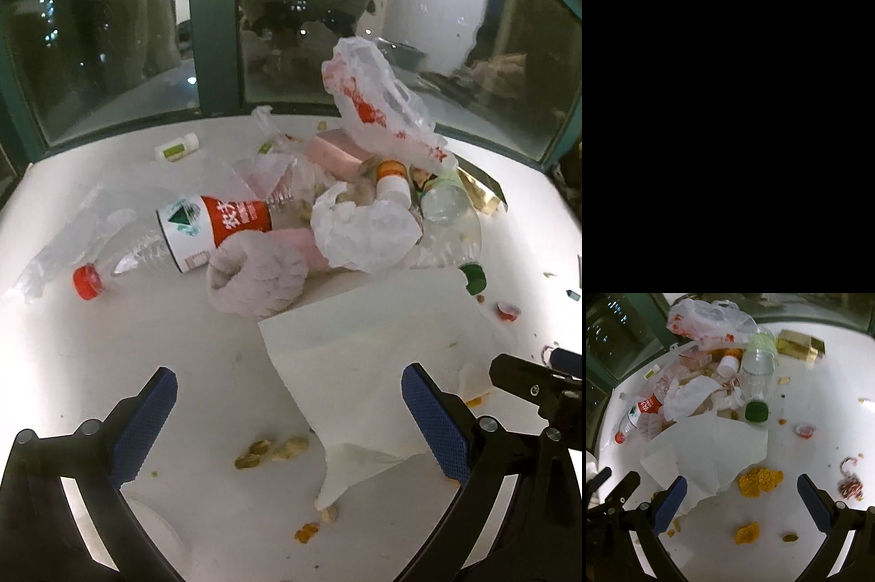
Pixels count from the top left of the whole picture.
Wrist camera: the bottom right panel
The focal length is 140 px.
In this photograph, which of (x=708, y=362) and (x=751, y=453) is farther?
(x=708, y=362)

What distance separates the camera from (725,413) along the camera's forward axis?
9.25 inches

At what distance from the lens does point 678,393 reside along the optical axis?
21.5 centimetres

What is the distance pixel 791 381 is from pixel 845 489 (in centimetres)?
20.9

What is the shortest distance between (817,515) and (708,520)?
169mm

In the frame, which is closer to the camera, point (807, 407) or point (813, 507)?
point (813, 507)

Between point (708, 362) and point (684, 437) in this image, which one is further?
point (708, 362)

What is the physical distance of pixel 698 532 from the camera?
18.0 centimetres

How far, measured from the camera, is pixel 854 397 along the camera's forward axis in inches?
6.63

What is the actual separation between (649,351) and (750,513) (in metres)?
0.686

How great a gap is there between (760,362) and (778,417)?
0.336 ft

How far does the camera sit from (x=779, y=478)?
0.566ft

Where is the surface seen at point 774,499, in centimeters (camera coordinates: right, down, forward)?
(5.9, 8.5, 16.6)

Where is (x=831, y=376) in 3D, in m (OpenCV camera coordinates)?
(0.199, -0.125, 0.198)

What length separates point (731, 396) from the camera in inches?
8.54

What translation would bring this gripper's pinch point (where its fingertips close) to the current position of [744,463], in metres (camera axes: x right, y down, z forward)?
(0.004, -0.011, 0.016)

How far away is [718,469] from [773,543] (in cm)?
13.6

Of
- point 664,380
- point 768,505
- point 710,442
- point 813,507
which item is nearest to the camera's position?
point 813,507

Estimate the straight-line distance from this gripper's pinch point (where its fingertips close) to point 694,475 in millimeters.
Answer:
51

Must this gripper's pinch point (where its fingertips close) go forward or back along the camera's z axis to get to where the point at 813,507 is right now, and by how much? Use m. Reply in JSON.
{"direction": "back", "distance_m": 0.055}

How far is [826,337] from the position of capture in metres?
0.237

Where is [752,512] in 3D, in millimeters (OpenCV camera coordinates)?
(30, 106, 168)

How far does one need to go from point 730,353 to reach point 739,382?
0.076m

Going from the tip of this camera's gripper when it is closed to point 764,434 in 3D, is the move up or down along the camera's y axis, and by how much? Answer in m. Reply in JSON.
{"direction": "up", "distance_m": 0.043}

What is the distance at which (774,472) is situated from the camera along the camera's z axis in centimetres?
17.7

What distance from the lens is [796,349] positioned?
0.221 meters

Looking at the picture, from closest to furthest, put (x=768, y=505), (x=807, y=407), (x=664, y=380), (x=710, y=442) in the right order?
1. (x=710, y=442)
2. (x=768, y=505)
3. (x=807, y=407)
4. (x=664, y=380)
